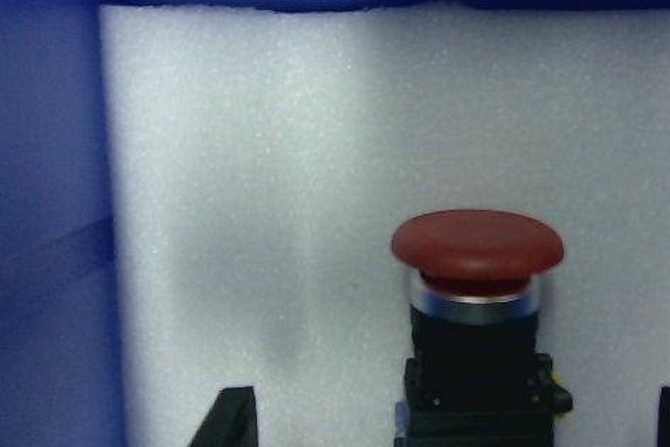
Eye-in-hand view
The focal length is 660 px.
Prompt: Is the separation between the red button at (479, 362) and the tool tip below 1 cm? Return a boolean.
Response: false

